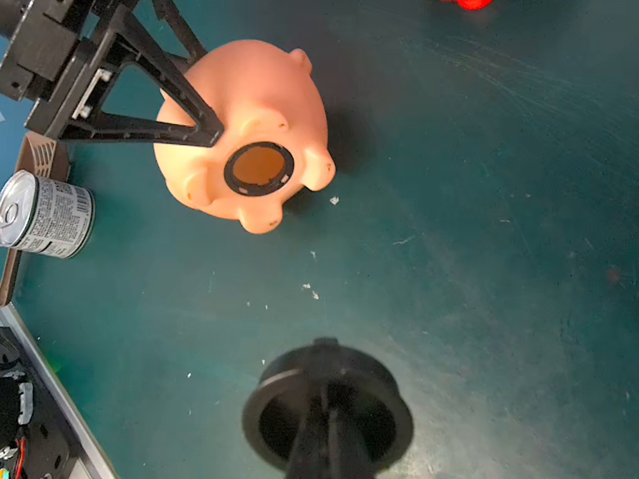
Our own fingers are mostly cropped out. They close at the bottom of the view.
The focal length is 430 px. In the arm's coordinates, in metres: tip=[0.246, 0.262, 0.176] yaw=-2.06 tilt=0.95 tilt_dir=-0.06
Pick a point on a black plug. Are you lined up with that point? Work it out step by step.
Black plug: pixel (276, 425)
Going straight down, the gripper lands at: (475, 402)
Gap right in the image ~ -0.010 m
Gap up in the image ~ 0.002 m
Image right, in the arm's axes = (cos(yaw), sin(yaw)) = (cos(-2.06), sin(-2.06)) = (-0.470, -0.883)
Image up, in the arm's axes = (-sin(yaw), cos(yaw)) = (0.883, -0.470)
Move = gap right * image right + gap up * image up = -0.010 * (-0.470, -0.883) + 0.002 * (0.883, -0.470) = (0.006, 0.008) m
New position = tip + move = (0.246, 0.262) + (0.006, 0.008) = (0.252, 0.270) m
Length of the move = sqrt(0.006**2 + 0.008**2) = 0.010 m
Lined up (within 0.02 m)? 0.010 < 0.02, so yes
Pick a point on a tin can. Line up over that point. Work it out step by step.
Tin can: pixel (41, 215)
Going straight down, the gripper lands at: (475, 402)
Gap right in the image ~ -0.380 m
Gap up in the image ~ 0.146 m
Image right, in the arm's axes = (cos(yaw), sin(yaw)) = (cos(-2.06), sin(-2.06)) = (-0.470, -0.883)
Image up, in the arm's axes = (-sin(yaw), cos(yaw)) = (0.883, -0.470)
Move = gap right * image right + gap up * image up = -0.380 * (-0.470, -0.883) + 0.146 * (0.883, -0.470) = (0.308, 0.267) m
New position = tip + move = (0.246, 0.262) + (0.308, 0.267) = (0.554, 0.529) m
Length of the move = sqrt(0.308**2 + 0.267**2) = 0.408 m
Already lined up (within 0.02 m)? 0.408 >= 0.02, so no
